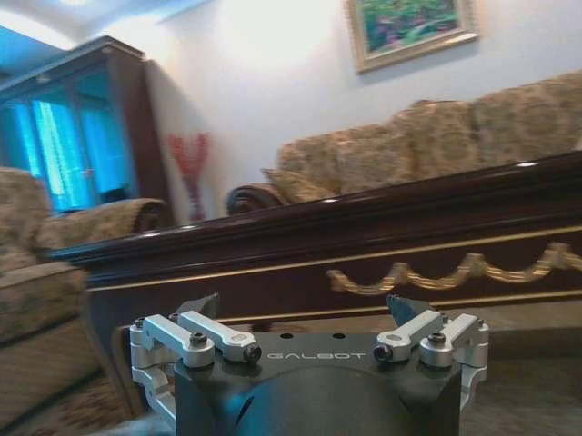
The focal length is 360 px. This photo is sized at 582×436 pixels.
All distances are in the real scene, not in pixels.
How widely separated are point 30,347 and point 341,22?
8.780 ft

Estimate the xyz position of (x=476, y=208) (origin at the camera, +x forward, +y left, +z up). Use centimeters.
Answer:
(53.1, -28.8, 1.6)

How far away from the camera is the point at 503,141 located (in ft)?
6.652

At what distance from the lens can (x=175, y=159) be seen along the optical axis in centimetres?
294.3

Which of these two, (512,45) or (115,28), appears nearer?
(512,45)

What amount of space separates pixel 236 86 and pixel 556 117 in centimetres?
220.0

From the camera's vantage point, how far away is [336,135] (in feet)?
7.922

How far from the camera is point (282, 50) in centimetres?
277.8

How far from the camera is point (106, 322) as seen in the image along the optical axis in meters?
0.819

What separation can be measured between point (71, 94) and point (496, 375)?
3.503 metres

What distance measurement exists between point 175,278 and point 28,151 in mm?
3395

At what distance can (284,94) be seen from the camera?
9.205 feet

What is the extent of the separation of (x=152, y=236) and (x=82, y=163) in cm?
288.9

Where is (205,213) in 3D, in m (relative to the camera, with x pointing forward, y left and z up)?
(3.051, 0.685, 0.052)

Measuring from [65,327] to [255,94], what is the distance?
223.3 centimetres

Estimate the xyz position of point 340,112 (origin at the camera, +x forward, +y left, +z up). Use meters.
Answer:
(2.674, -0.416, 0.805)

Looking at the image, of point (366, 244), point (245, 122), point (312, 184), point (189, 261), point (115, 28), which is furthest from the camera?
point (115, 28)

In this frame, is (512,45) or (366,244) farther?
(512,45)

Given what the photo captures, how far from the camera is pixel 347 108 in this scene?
104.45 inches

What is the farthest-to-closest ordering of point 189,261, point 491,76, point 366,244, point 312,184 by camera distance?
point 491,76 → point 312,184 → point 189,261 → point 366,244

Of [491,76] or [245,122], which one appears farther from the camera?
[245,122]

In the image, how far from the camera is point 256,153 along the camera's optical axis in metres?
2.923

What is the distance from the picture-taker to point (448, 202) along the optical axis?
1.756ft
